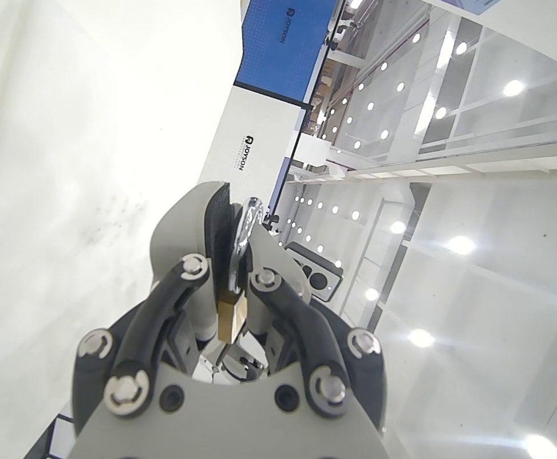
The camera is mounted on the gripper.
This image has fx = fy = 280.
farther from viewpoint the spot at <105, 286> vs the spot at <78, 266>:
The spot at <105, 286>.
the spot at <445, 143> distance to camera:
7.32m.
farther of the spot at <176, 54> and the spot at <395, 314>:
The spot at <395, 314>.
